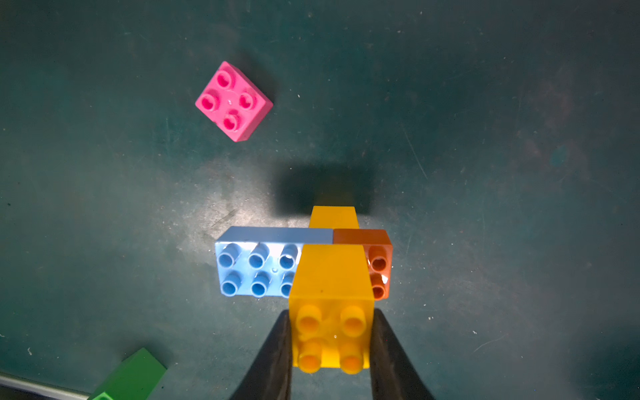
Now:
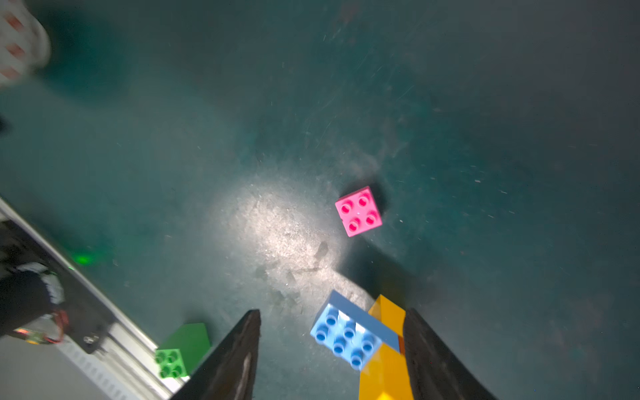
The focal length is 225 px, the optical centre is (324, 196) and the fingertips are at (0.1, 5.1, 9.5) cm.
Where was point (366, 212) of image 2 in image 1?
[238, 94]
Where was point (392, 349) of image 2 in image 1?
[322, 244]
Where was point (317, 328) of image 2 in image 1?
[222, 280]
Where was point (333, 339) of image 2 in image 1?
[250, 281]
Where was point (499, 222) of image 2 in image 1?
[411, 35]
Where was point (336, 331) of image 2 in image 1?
[246, 269]
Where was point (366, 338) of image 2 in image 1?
[282, 253]
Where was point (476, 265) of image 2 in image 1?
[412, 106]
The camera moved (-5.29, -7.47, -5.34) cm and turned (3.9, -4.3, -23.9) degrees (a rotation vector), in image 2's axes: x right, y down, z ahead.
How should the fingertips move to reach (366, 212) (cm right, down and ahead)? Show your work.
In image 1: (238, 94)
Lens distortion: small
Corrected for the turn = (238, 94) rotated by (-3.9, 4.3, 23.9) degrees = (301, 92)
Shift in y = 92 − 212 = -120 px
Pixels from centre = 92 − 196 = -104 px
Depth = (focal length × move down − pixels from centre × move ahead) ÷ shift = (225 × (-7.47) − (-104) × (-5.34)) ÷ (-120) = (-1680.75 − 555.36) ÷ (-120) = -2236.11 ÷ (-120) = 18.6 cm
Right of the camera = (x − centre x) × depth ÷ focal length = (366 − 324) × 18.6 ÷ 225 = 3.5 cm
Down from the camera = (y − centre y) × depth ÷ focal length = (212 − 196) × 18.6 ÷ 225 = 1.3 cm
From the fingertips = (right, down, depth) − fingertips = (3.5, 1.3, 18.6) − (0.1, 5.1, 9.5) = (3.4, -3.8, 9.1) cm
Between the fingers? no
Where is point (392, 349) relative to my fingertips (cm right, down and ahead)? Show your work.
In image 1: (322, 244)
Lens distortion: small, but non-square pixels can throw off triangulation
Depth by eye ≈ 17.5 cm
Right of the camera ≈ 5.3 cm
Down from the camera ≈ 11.1 cm
From the fingertips = (right, down, depth) − fingertips = (5.3, 11.1, 17.5) − (0.1, 5.1, 9.5) = (5.2, 6.0, 8.0) cm
Between the fingers? no
